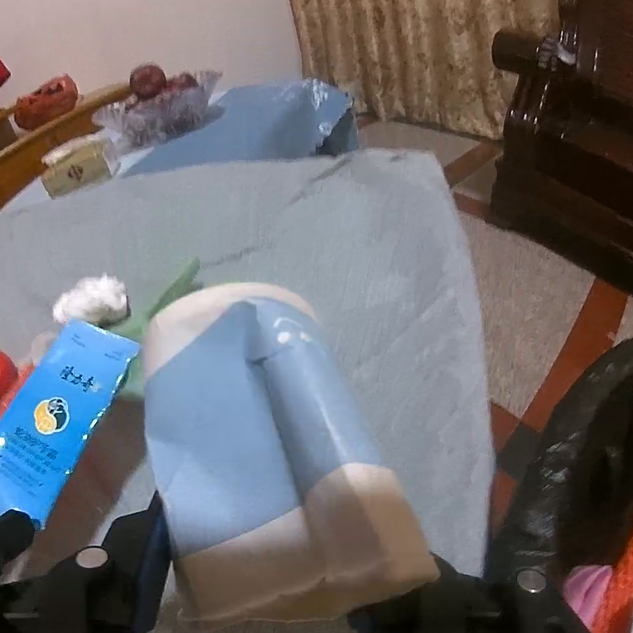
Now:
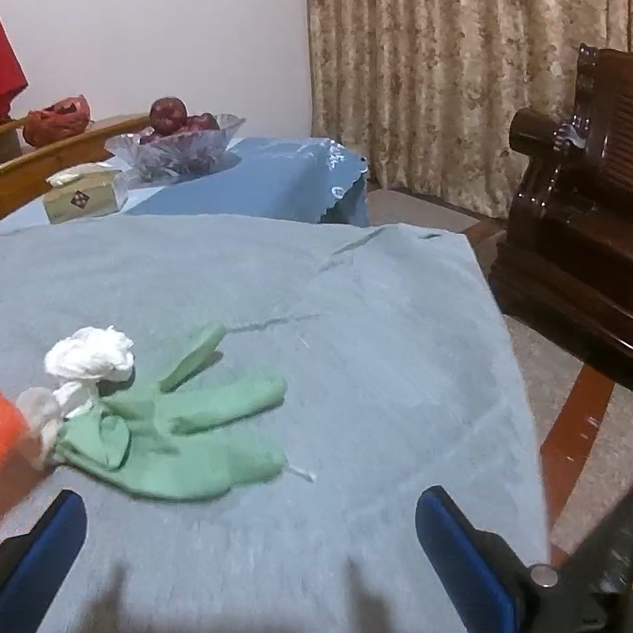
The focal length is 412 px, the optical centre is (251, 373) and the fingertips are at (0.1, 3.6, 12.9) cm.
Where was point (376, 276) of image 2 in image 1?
[343, 200]
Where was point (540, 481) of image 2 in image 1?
[483, 363]
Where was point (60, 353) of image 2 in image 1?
[64, 302]
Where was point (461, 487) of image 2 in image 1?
[406, 371]
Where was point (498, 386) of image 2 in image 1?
[447, 282]
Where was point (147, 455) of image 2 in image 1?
[139, 372]
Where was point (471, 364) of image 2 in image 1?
[424, 265]
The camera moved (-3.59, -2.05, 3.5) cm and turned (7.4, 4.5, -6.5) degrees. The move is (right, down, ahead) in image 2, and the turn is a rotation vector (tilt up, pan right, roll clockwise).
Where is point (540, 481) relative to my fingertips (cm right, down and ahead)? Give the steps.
Same point in image 1: (483, 363)
Lens distortion: too large to triangulate
Depth ≈ 15.4 cm
Right of the camera ≈ 13.6 cm
Down from the camera ≈ 5.1 cm
Offset = (right, down, depth) − fingertips = (13.6, 5.1, 15.4) − (0.1, 3.6, 12.9) = (13.5, 1.5, 2.5) cm
Between the fingers? no
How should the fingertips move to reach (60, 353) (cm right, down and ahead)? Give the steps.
Same point in image 1: (64, 302)
Lens distortion: too large to triangulate
Depth ≈ 24.4 cm
Right of the camera ≈ -12.2 cm
Down from the camera ≈ -1.3 cm
Offset = (right, down, depth) − fingertips = (-12.2, -1.3, 24.4) − (0.1, 3.6, 12.9) = (-12.3, -4.9, 11.5) cm
Between the fingers? no
